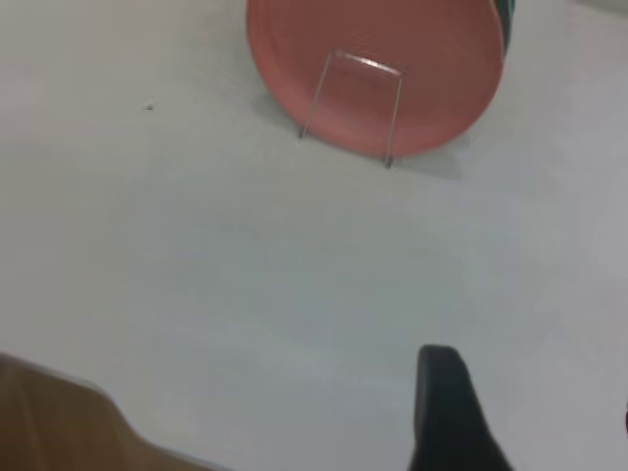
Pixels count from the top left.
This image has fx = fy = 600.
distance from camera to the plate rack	54.0 centimeters
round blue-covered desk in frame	No
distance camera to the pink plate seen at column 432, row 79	52.0 centimeters
